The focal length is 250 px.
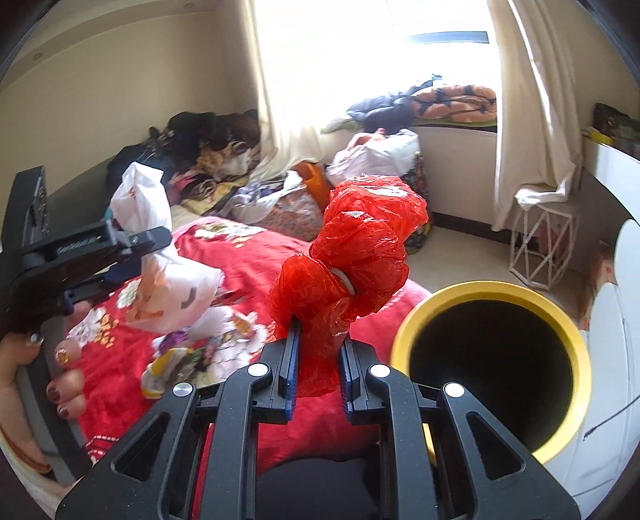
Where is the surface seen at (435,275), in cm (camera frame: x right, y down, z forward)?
(57.2, 6.2, 110.2)

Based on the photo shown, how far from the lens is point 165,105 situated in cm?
169.0

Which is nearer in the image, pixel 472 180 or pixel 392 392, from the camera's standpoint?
pixel 392 392

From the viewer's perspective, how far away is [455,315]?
0.995 ft

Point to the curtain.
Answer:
[532,119]

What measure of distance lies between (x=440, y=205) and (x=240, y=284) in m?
1.340

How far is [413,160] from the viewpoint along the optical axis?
3.488 feet

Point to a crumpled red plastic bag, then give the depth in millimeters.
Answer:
(360, 248), 107 millimeters

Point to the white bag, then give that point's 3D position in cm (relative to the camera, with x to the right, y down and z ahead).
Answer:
[175, 288], at (-9.3, 1.7, 14.0)

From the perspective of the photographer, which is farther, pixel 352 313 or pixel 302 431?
pixel 302 431

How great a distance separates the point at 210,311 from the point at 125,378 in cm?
20.4

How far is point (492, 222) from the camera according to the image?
114.4 cm

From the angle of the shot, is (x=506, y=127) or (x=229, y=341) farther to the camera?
(x=506, y=127)

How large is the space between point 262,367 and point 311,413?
0.627ft

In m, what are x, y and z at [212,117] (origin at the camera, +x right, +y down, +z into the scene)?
(-0.781, -1.067, 1.448)

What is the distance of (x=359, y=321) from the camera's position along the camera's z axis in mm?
317

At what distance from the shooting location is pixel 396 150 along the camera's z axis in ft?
3.373

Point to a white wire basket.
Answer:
[539, 248]

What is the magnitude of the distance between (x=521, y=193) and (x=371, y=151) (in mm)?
727

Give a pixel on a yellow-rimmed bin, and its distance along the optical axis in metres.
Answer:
(480,289), 0.292 metres

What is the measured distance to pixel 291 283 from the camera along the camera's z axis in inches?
4.22

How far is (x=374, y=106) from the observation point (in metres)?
1.303
